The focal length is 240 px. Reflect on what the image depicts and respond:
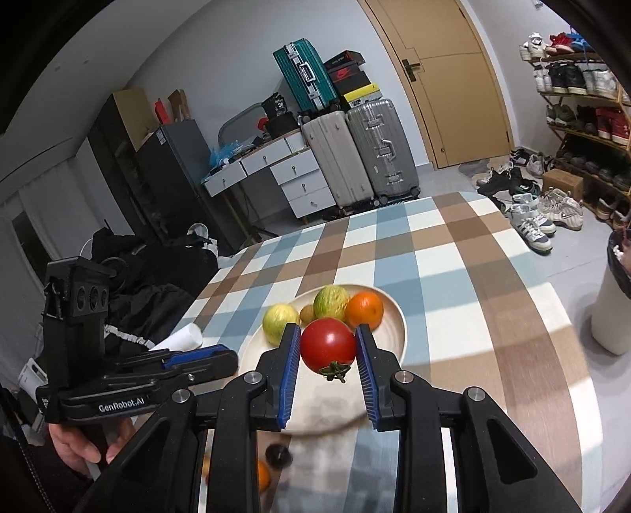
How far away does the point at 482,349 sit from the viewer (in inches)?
7.51

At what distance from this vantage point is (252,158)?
5.440ft

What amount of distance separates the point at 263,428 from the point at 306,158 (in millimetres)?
1789

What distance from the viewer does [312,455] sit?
174 millimetres

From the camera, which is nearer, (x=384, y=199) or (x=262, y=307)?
(x=262, y=307)

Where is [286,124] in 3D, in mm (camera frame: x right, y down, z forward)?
(-299, -1098, 1540)

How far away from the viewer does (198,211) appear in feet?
6.407

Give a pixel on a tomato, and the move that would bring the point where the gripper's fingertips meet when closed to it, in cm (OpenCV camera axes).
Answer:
(328, 345), offset (0.0, 0.0, -1.2)

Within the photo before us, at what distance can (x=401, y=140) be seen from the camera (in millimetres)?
1416

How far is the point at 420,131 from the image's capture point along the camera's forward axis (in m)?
1.757

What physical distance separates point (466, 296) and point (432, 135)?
6.919 ft

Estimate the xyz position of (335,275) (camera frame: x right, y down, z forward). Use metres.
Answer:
(0.014, 0.004, 0.396)

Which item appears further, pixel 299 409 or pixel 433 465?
pixel 299 409

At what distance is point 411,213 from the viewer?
18.23 inches

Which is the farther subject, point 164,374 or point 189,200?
point 189,200

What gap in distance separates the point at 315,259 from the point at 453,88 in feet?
7.079

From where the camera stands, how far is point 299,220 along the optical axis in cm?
212.4

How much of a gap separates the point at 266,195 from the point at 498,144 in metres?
2.366
